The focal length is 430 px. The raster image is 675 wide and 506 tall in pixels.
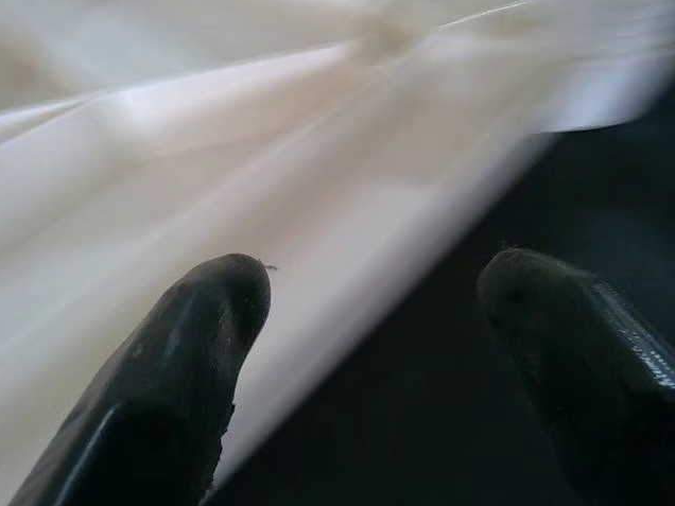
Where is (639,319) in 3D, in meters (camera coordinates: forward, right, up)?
(0.065, 0.046, -0.010)

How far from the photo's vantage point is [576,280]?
2.85 inches

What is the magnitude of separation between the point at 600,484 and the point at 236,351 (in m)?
0.064

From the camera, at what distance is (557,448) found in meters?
0.073

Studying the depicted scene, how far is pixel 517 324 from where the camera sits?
87 millimetres

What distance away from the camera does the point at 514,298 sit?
8.8cm

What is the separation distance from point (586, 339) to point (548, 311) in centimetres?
1.1

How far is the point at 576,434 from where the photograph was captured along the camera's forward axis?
6.9 cm

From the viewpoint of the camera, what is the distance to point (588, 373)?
2.61 inches

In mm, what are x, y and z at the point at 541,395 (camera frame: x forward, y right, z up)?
(78, 37, -26)

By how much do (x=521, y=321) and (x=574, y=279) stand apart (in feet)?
0.053

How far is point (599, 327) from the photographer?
0.213 feet

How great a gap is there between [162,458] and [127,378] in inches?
0.49

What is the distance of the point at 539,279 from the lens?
8.0 centimetres

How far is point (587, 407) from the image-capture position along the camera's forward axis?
0.221ft

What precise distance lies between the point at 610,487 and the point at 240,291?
69 mm

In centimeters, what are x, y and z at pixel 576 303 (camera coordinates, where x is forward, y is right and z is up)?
(7.0, 3.9, -0.8)
